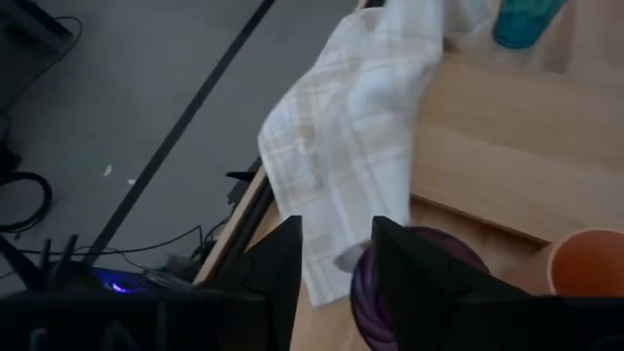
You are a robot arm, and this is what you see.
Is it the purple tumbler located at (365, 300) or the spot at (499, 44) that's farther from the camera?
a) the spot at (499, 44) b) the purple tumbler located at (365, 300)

a)

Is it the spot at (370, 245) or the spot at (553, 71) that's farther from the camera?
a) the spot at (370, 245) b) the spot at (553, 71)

b)

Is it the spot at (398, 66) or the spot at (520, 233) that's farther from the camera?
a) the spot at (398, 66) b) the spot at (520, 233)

b)

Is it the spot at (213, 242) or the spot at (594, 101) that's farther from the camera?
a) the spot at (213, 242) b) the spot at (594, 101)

a)

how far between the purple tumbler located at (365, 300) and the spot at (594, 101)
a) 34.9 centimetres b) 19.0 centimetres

a)

